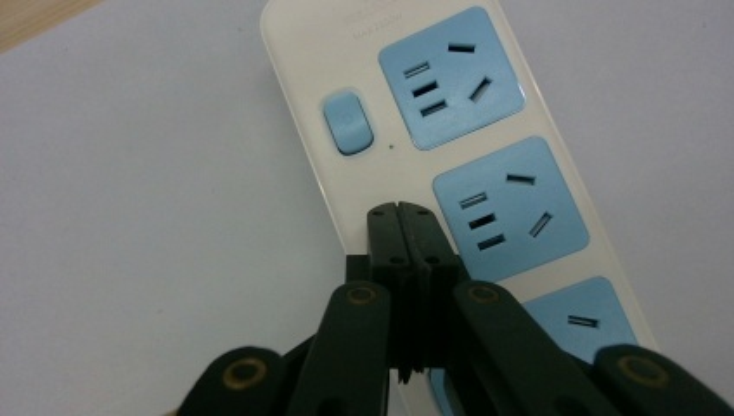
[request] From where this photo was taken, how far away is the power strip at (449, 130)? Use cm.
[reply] 10.8 cm
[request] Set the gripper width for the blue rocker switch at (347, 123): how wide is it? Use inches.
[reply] 0.4 in
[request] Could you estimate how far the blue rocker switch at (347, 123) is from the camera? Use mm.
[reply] 112 mm
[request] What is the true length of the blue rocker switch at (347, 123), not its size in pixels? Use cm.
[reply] 1.8 cm
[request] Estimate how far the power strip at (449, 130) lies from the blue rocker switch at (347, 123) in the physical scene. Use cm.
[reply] 3.0 cm
